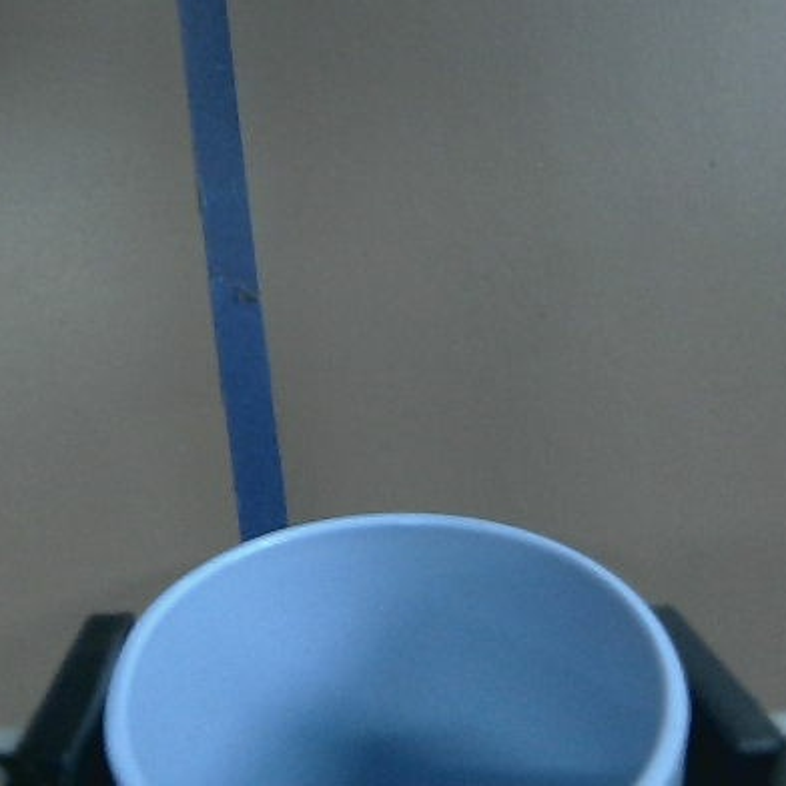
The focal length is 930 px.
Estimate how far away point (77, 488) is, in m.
0.188
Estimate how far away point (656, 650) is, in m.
0.132
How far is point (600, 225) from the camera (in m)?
0.202
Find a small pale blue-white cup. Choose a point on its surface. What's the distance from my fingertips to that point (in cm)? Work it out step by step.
Where the fingertips would meet: at (376, 642), depth ≈ 16.0 cm
Small pale blue-white cup: at (363, 650), depth ≈ 14.5 cm
Ahead = object depth - fingertip depth = 14.5 - 16.0 = -1.5 cm
Right of the fingertips ≈ -0.3 cm
Down from the fingertips ≈ -0.4 cm
Total distance = sqrt(ahead^2 + right^2 + down^2) = sqrt((-1.5)^2 + (-0.3)^2 + (-0.4)^2) = 1.6 cm
